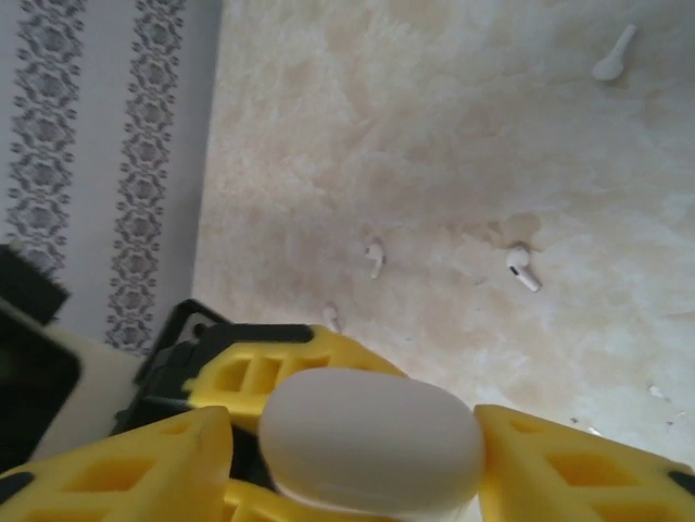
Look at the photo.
If you measured from the camera, would the point at <299, 112> or the charging case at <369, 440> be closer? Answer in a sentence.
Of the point at <299, 112> and the charging case at <369, 440>, the camera is closer to the charging case at <369, 440>.
What's the camera's distance to the point at <124, 196>? Round it. Tell me briefly.
The point at <124, 196> is at a depth of 66 centimetres.
the depth at the point at <403, 28>? Round it. Answer in a sentence.
The camera sees the point at <403, 28> at a depth of 39 centimetres.
